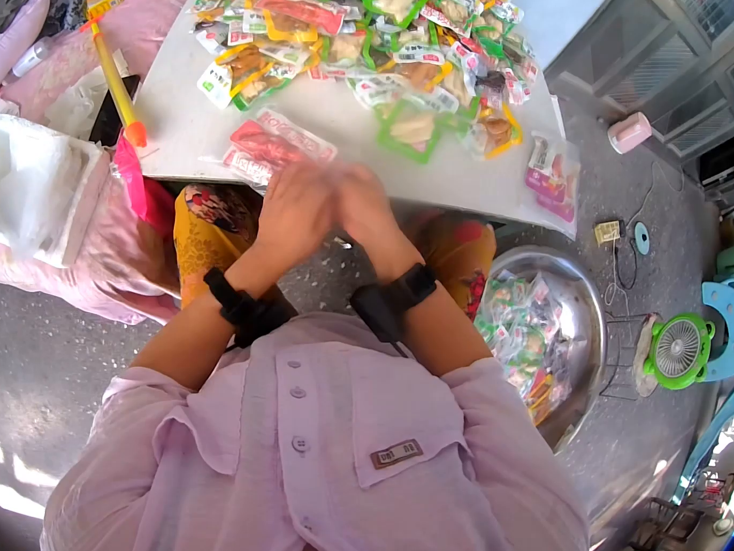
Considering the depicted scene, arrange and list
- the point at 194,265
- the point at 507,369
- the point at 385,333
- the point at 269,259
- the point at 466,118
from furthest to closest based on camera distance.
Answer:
the point at 507,369
the point at 466,118
the point at 194,265
the point at 385,333
the point at 269,259

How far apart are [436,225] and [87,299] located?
619 mm

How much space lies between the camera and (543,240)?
108.0 centimetres

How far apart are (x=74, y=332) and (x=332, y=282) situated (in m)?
0.856

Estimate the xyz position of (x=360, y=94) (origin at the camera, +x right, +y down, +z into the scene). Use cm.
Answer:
(-0.2, -27.9, 45.5)

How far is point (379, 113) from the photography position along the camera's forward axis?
457 millimetres

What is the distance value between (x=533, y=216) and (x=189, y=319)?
1.721ft

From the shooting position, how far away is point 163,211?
51.1 centimetres

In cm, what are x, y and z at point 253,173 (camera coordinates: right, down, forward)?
(-14.9, -13.7, 40.3)

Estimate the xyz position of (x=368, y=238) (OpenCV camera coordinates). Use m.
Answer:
(0.002, -0.042, 0.369)

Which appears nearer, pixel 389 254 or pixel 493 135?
pixel 389 254

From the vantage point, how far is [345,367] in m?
0.290

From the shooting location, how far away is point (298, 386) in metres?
0.250

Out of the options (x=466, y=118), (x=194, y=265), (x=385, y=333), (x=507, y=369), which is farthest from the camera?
(x=507, y=369)

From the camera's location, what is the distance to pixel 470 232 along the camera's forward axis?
50.5cm

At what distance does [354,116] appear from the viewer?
0.452 meters

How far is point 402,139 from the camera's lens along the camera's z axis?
0.447 meters

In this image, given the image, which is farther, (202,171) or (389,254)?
(202,171)

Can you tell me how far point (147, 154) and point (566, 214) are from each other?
0.689 meters

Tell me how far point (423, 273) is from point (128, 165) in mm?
446

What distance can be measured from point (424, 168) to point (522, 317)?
0.675m

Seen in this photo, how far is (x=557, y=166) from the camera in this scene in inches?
19.76
